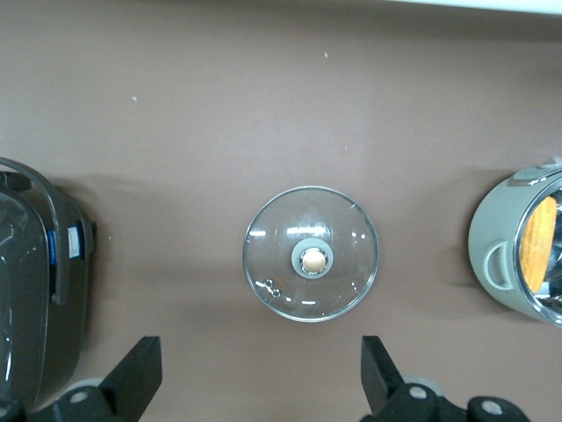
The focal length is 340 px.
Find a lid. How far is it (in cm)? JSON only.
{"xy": [310, 255], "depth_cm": 57.0}
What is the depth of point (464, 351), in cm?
62.2
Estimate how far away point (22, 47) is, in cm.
57.0
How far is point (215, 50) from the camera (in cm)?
57.9
